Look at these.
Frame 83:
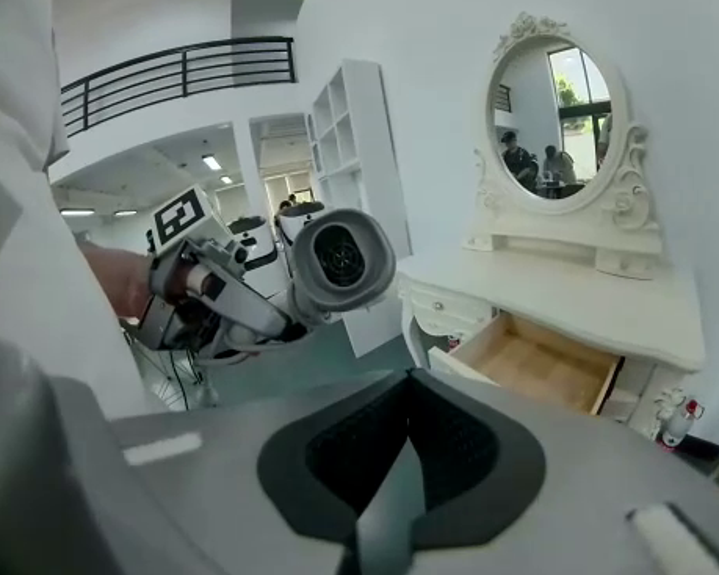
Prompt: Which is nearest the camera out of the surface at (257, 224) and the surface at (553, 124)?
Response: the surface at (553, 124)

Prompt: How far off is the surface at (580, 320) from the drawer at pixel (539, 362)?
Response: 157 mm

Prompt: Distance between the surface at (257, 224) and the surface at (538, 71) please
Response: 2583 mm

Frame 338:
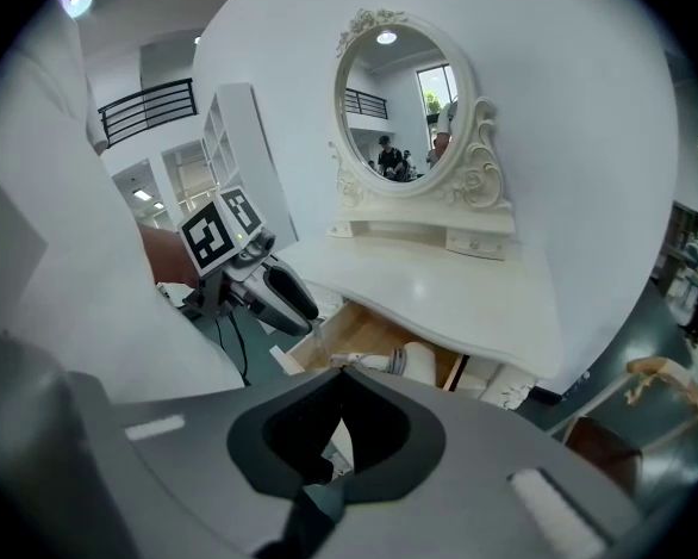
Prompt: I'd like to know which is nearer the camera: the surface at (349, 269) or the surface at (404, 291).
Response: the surface at (404, 291)

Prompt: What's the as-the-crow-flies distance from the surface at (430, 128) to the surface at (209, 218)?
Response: 679 mm

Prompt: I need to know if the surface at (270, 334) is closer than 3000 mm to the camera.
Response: yes

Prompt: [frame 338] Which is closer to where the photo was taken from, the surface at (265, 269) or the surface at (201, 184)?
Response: the surface at (265, 269)

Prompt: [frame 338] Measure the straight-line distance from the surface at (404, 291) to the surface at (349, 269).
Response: 201 mm

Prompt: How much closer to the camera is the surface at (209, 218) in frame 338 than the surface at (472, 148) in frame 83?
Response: 718 mm

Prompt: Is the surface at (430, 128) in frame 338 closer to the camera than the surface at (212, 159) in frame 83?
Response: yes

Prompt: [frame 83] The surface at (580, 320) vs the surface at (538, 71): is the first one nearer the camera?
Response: yes

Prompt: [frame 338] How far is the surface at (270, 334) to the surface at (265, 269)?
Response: 1481 mm

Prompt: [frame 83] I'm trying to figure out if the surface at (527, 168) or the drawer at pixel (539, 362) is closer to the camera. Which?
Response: the drawer at pixel (539, 362)

